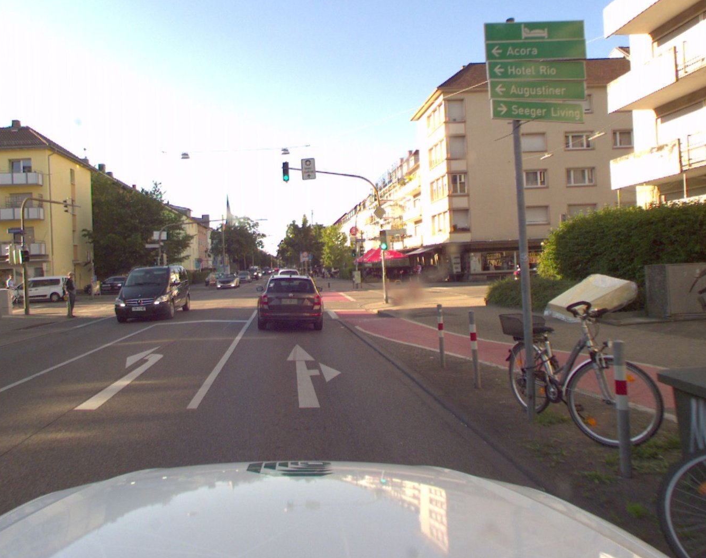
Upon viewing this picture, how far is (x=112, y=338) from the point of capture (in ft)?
39.0

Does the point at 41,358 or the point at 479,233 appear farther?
the point at 479,233

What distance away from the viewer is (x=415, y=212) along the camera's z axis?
5143 cm

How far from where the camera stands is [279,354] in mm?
9313

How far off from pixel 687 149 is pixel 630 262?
178 inches

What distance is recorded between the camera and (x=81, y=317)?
2019 cm

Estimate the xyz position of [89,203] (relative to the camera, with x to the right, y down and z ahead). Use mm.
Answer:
(-25881, -7277, 46745)

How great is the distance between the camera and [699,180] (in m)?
18.6

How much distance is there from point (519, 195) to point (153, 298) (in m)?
31.7

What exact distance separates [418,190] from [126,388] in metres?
48.1

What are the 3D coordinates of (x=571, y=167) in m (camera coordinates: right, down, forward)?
(16.16, -8.38, 41.59)

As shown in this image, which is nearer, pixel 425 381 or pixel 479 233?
pixel 425 381

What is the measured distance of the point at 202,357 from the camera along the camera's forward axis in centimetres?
890

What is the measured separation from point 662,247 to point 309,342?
30.2ft

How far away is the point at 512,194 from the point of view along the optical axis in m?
40.8

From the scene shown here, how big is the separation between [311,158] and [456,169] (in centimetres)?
2050

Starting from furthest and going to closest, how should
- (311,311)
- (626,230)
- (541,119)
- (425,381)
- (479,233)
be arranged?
(479,233)
(626,230)
(311,311)
(425,381)
(541,119)

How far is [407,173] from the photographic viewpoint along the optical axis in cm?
5708

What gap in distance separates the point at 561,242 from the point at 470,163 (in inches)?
922

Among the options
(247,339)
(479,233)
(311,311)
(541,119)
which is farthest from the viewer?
(479,233)

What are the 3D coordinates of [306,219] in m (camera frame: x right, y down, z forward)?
(-5.76, -6.72, 58.65)

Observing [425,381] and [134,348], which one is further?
[134,348]

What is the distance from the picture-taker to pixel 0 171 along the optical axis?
123ft
